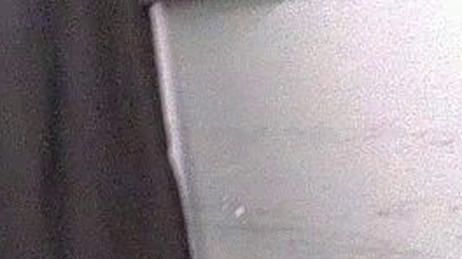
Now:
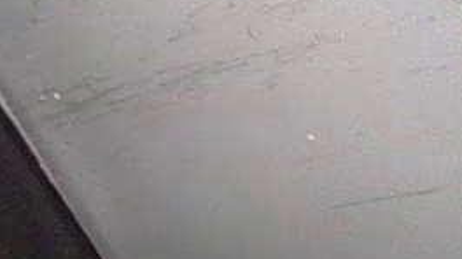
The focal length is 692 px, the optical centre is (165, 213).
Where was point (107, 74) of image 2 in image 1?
[298, 214]
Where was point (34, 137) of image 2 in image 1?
[196, 235]
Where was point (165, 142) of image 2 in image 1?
out of view
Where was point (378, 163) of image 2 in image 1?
out of view
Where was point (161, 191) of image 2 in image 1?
out of view
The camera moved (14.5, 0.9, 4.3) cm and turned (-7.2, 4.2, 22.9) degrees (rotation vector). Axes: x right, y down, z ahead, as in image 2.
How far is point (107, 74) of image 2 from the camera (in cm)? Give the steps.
In image 1: (298, 214)
Lens distortion: small
Corrected for the turn = (298, 214) rotated by (7.2, -4.2, -22.9) degrees = (221, 87)
Disparity in x = 221 − 107 = 114 px
Pixels from centre = 221 − 165 = 56 px
Depth = (focal length × move right − pixels from centre × move ahead) / disparity = (692 × 14.5 − 56 × 4.3) / 114 = (10034 − 240.8) / 114 = 9793.2 / 114 = 85.9 cm
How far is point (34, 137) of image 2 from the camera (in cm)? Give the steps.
In image 1: (196, 235)
Lens distortion: small
Corrected for the turn = (196, 235) rotated by (7.2, -4.2, -22.9) degrees = (135, 146)
Disparity in x = 135 − 34 = 101 px
Pixels from centre = 135 − 165 = -30 px
Depth = (focal length × move right − pixels from centre × move ahead) / disparity = (692 × 14.5 − (-30) × 4.3) / 101 = (10034 − (-129)) / 101 = 10163 / 101 = 100.6 cm
